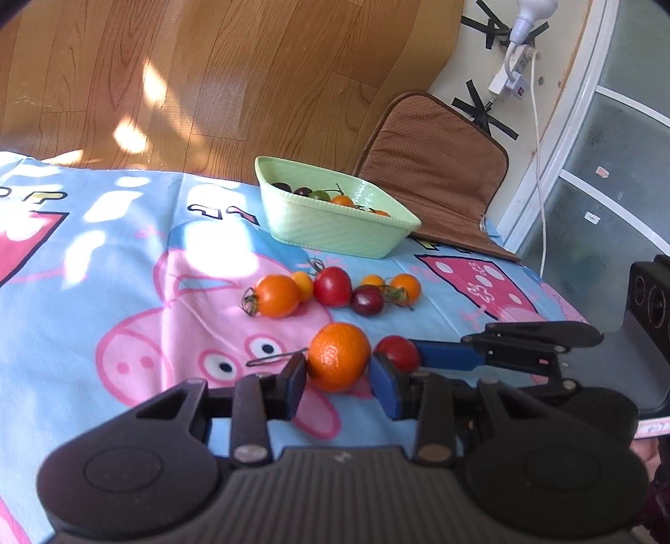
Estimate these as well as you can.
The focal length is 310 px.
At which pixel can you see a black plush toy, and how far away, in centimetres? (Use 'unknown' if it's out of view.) unknown
Distance, the surface at column 198, row 356 to the surface at column 204, row 237? 13 cm
Straight-line distance, the green basket at column 330, row 228 to the surface at column 513, row 86? (Use 'unknown' if it's out of view.) 49 cm
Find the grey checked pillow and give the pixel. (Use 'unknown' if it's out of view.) unknown
Is the mandarin at column 339, row 356 farther from the camera than the surface at column 495, row 72? (Use 'unknown' if it's out of view.) No
